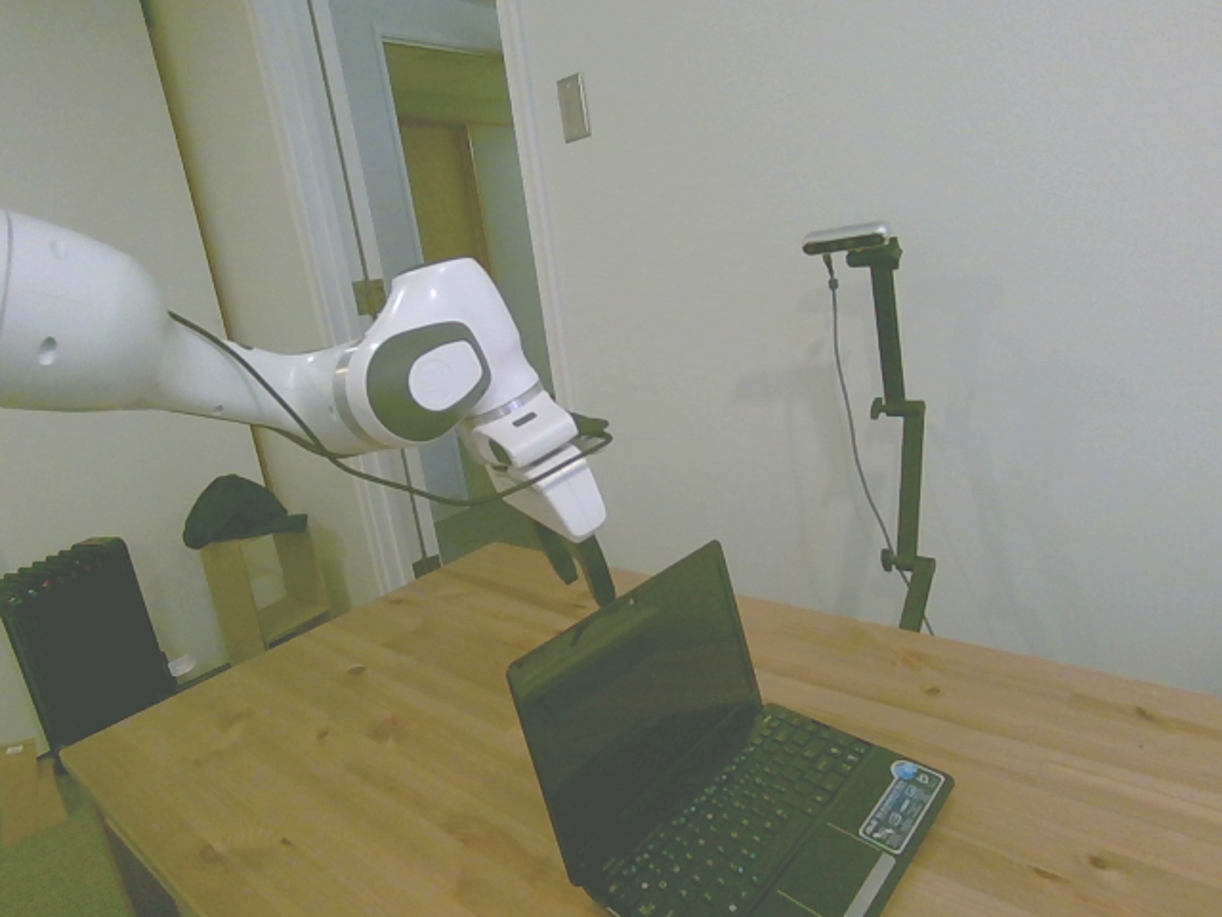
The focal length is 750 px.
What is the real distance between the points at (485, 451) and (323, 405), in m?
0.139
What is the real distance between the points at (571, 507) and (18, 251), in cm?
39.6
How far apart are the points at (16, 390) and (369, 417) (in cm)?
21.4
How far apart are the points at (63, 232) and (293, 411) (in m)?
0.227
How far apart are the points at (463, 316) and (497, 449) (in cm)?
11.5
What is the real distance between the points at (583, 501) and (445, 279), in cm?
21.5
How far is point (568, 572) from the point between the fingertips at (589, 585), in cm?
4.1
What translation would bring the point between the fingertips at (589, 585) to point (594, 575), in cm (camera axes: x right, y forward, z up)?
0.7, -6.0, 1.9
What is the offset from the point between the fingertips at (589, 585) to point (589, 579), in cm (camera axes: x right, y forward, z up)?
0.2, -6.2, 1.6
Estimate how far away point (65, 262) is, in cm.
40.5
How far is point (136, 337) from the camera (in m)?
0.433
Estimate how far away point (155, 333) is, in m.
0.448
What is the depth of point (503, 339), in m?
0.643
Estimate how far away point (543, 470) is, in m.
0.626
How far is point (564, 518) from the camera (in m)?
0.630
